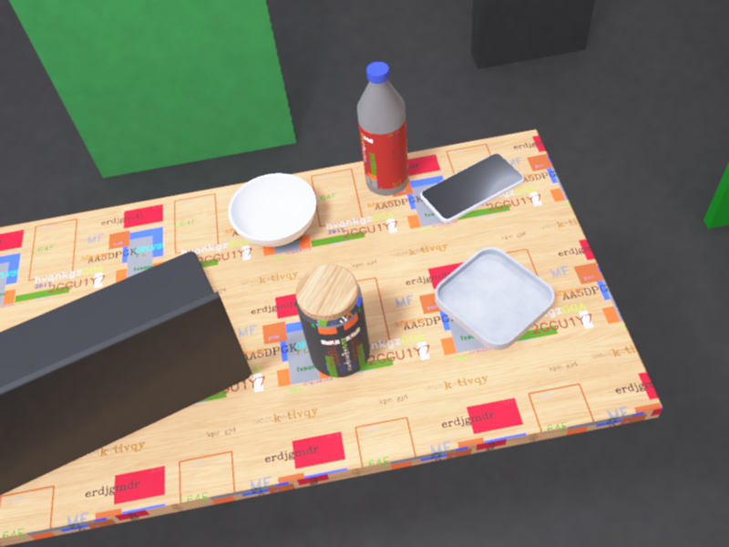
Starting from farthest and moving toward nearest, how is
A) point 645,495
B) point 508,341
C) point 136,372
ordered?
point 645,495 → point 508,341 → point 136,372

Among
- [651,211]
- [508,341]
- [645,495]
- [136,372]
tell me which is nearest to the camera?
[136,372]

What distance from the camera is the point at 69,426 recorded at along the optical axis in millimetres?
858

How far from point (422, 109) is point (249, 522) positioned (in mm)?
1533

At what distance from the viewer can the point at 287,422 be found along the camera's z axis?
37.09 inches

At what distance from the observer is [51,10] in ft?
6.750

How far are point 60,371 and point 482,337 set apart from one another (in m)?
0.514

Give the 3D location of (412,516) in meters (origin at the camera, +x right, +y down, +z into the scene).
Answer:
(0.116, 0.587, 1.792)

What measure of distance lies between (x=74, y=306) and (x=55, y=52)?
1.383 meters

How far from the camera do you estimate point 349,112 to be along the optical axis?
2.669 meters

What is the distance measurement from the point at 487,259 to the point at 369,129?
250 millimetres

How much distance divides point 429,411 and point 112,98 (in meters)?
1.787

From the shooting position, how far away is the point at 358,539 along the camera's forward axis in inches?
69.73

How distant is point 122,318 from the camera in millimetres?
1045

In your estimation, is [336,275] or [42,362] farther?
[42,362]

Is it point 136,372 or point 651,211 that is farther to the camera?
point 651,211

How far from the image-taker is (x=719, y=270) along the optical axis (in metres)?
2.136

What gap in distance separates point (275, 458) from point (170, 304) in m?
0.282

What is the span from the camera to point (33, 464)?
2.923ft

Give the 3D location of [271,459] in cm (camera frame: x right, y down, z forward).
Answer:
(-11.5, 22.9, 91.5)

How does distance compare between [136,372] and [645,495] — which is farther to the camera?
[645,495]

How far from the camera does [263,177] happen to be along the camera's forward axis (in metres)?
1.136

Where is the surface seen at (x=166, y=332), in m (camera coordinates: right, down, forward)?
(-0.212, 0.063, 0.795)
